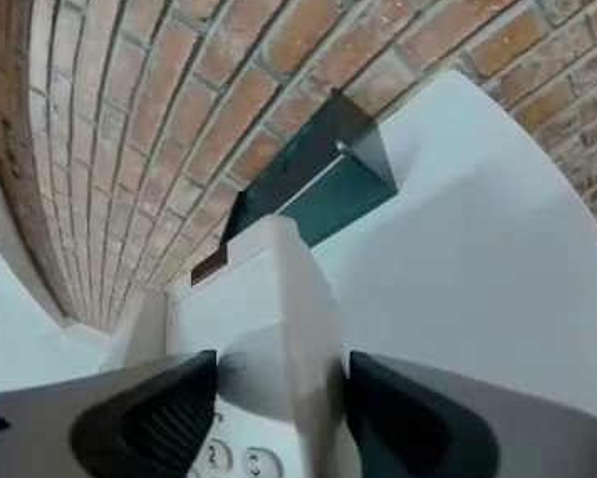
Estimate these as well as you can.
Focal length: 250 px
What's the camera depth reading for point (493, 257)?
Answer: 5.9 inches
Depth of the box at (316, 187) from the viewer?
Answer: 9.5 inches
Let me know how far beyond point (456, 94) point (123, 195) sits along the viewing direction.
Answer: 10.1 inches
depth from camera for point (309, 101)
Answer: 12.2 inches
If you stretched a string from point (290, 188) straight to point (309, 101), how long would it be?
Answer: 5.3 inches
